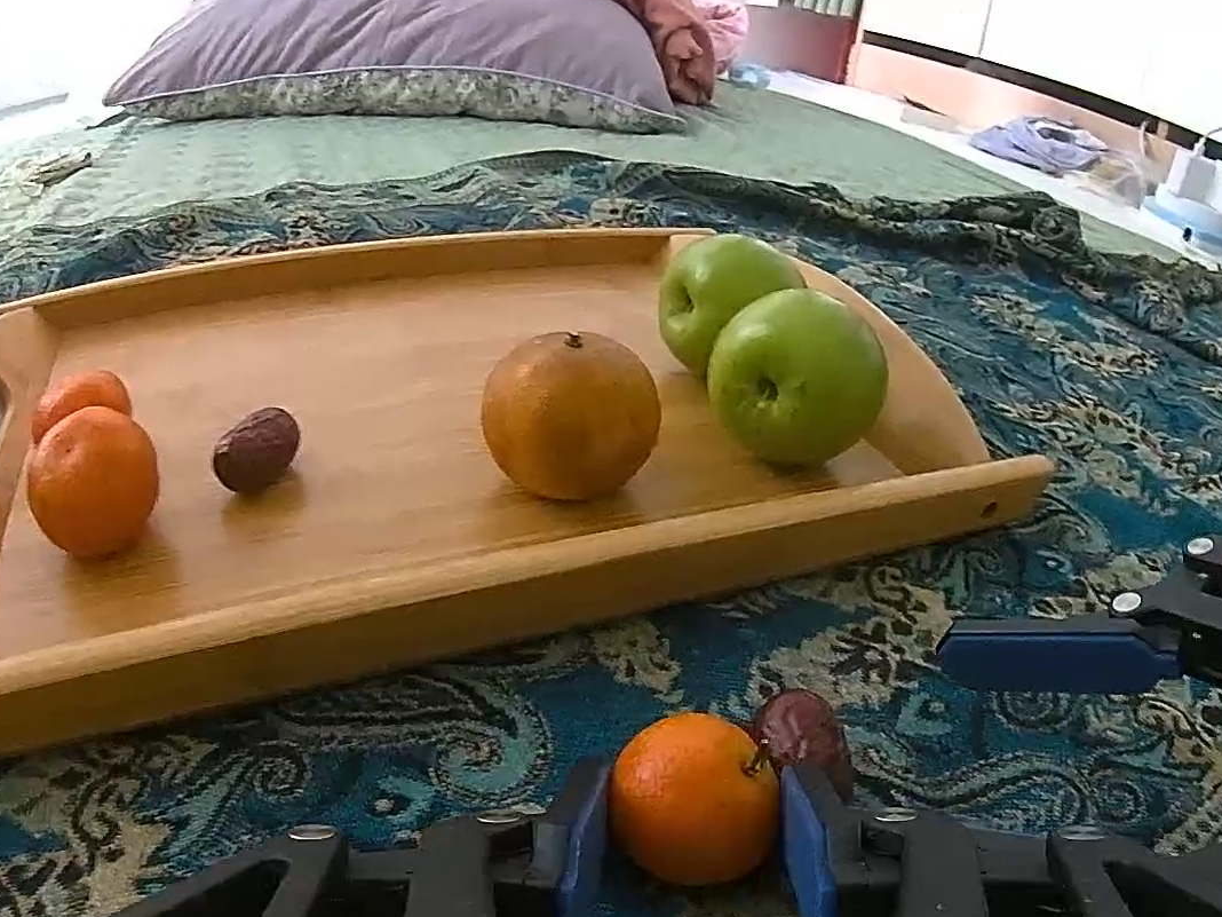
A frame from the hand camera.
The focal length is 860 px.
Would a robot be mistaken if it reported that the brown round fruit near <570, 431> appears right of the dark red date in the camera image? Answer in JSON.
Answer:
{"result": "yes"}
Turn the photo upside down with a half-turn. Is the brown round fruit near <570, 431> then to the right or left of the dark red date? Answer in JSON.
Answer:
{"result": "right"}
